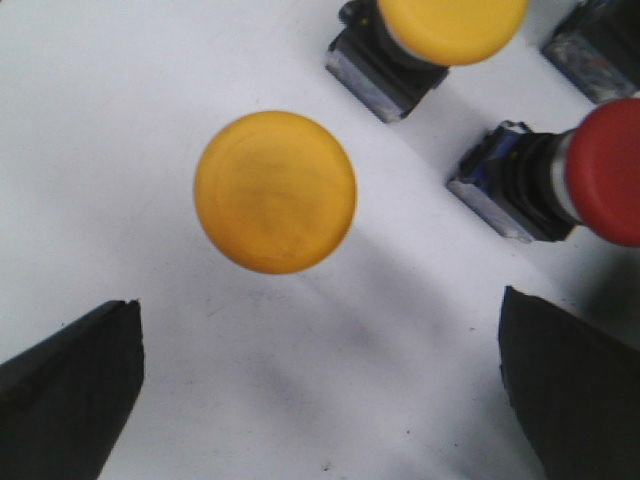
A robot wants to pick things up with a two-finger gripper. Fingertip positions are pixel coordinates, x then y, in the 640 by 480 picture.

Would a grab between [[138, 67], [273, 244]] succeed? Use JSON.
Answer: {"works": false, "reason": "finger_hits_object"}

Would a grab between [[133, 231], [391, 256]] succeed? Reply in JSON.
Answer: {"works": true}

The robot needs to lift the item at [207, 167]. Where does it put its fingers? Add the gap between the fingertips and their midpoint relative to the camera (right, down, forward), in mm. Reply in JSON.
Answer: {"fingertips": [[208, 107], [332, 283]], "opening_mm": 62, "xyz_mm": [-14, -6, 141]}

